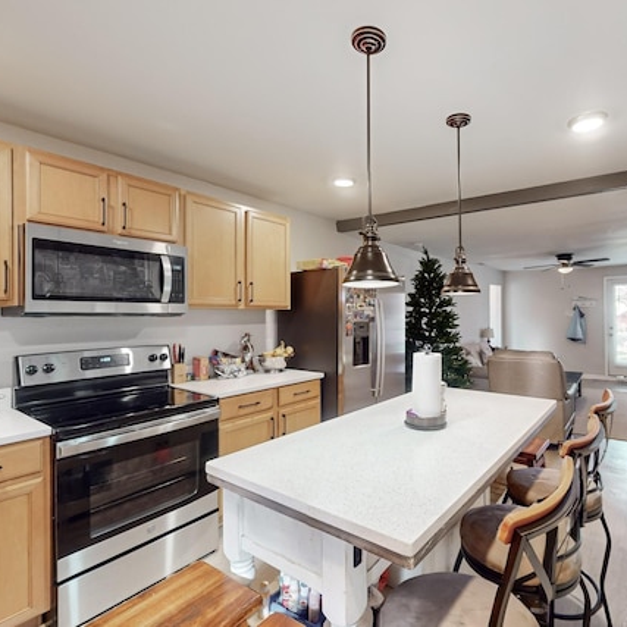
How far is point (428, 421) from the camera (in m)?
1.788
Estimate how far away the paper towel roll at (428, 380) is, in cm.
179.5
